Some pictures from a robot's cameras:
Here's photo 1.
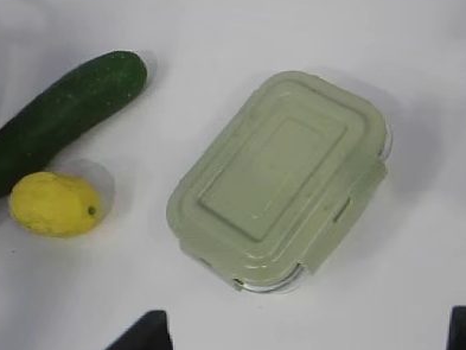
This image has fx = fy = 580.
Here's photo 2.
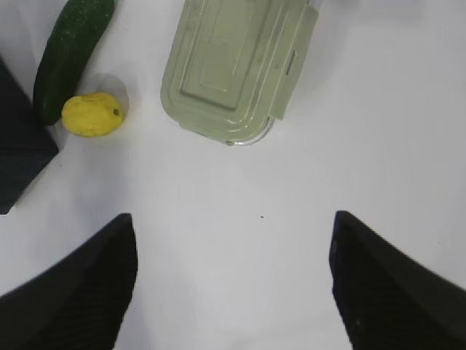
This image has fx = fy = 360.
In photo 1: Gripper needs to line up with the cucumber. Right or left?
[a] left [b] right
[a]
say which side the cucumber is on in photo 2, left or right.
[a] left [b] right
[a]
